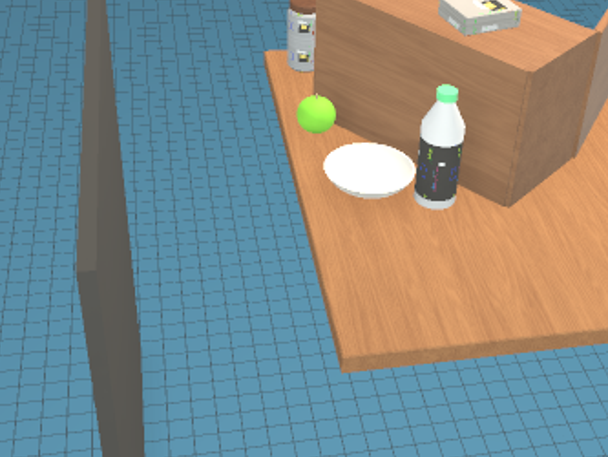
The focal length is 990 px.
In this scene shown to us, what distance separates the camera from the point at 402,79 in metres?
1.514

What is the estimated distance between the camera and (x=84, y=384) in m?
2.207

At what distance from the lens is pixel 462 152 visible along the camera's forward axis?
1.495m

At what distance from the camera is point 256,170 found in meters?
2.877

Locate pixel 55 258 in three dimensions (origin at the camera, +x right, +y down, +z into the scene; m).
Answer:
(-0.601, 0.072, 2.546)

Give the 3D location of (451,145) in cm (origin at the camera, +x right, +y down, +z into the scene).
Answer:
(21.2, -12.0, 141.0)

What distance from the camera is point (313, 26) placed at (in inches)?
68.75

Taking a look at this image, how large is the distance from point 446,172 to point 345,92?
0.263 meters

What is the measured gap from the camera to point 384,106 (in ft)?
5.142

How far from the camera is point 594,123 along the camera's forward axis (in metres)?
1.695

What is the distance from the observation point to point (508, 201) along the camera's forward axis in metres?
1.479

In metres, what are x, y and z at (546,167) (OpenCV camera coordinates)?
(0.382, -0.098, 1.532)

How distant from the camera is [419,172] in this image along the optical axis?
1.461 meters
